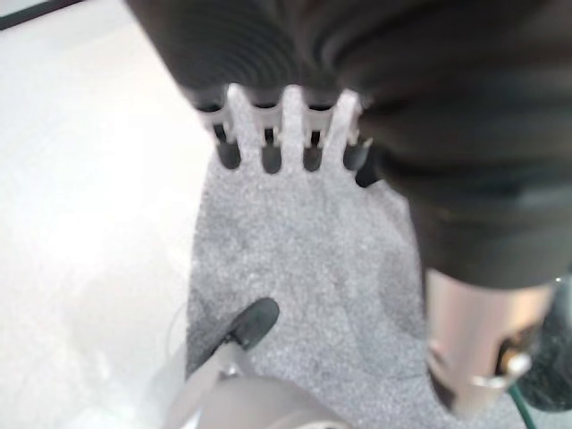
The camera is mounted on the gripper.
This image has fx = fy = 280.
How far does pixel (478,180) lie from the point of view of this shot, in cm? Roughly 9.7 cm
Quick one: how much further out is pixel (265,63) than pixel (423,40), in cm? Roughly 2.9 cm
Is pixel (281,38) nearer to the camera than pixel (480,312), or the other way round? Pixel (281,38)
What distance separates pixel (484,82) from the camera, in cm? Roughly 7.7 cm
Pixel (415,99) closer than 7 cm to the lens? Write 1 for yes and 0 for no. 0
